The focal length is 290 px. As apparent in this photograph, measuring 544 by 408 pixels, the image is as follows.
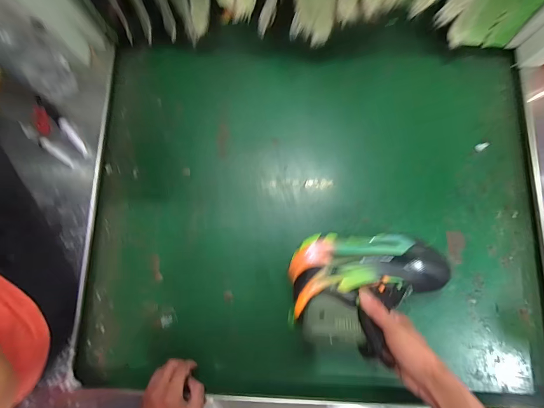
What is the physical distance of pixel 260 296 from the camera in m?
0.526

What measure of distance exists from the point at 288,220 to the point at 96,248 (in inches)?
14.32

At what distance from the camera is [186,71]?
0.602m

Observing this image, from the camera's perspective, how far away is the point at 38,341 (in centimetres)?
39.3

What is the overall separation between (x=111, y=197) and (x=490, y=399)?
763 millimetres

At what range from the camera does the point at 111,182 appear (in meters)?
0.553

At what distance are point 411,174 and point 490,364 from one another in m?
0.351

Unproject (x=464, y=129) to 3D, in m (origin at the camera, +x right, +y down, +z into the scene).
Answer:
(0.369, -0.142, 0.548)

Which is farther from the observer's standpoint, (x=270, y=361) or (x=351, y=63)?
(x=351, y=63)

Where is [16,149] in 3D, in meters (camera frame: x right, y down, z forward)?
(-0.481, -0.103, 0.537)

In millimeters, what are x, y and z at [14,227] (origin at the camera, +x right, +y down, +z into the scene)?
(-369, 34, 409)

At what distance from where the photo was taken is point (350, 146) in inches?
22.30

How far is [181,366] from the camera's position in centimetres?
46.1

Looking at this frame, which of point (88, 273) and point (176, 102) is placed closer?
point (88, 273)

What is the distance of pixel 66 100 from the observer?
54.9cm

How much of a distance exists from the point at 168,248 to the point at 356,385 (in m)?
0.421

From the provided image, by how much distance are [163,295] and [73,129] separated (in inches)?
14.24

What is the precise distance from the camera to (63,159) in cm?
53.5

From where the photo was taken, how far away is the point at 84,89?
1.887ft

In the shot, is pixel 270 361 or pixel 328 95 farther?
pixel 328 95

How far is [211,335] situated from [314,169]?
36.2 centimetres
